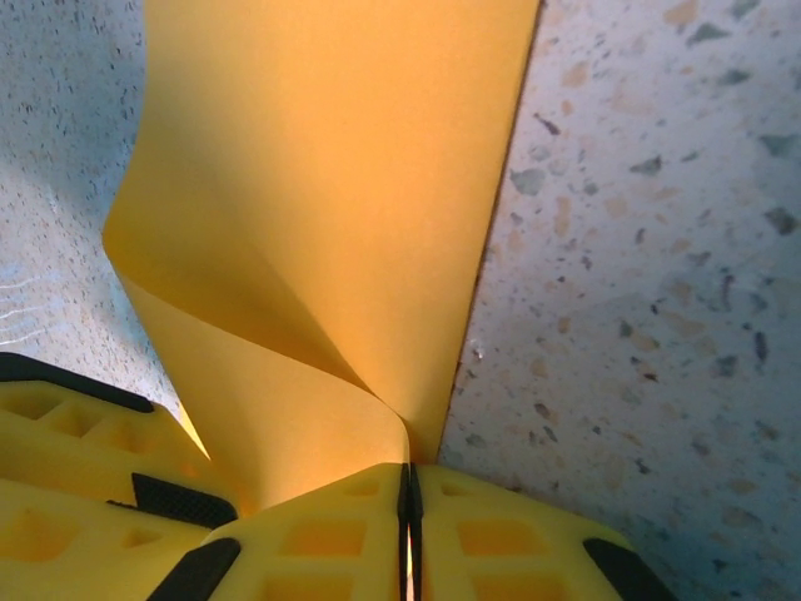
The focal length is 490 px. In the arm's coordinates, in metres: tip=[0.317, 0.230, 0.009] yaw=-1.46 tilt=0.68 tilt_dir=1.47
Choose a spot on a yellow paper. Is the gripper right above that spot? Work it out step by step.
Yellow paper: at (295, 228)
Going straight down, the gripper lands at: (416, 481)
Offset right in the image ≈ -0.028 m
Offset up in the image ≈ 0.046 m
Image right, in the arm's axes = (cos(yaw), sin(yaw)) = (cos(-1.46), sin(-1.46)) = (0.111, -0.994)
Image up, in the arm's axes = (-sin(yaw), cos(yaw)) = (0.994, 0.111)
Move = offset right × image right + offset up × image up = -0.028 × (0.111, -0.994) + 0.046 × (0.994, 0.111) = (0.043, 0.033) m
Goal = tip + move = (0.317, 0.230) + (0.043, 0.033) = (0.360, 0.263) m
Length of the move = √(0.043² + 0.033²) = 0.054 m
Lined up (within 0.02 m)? 0.054 ≥ 0.02, so no
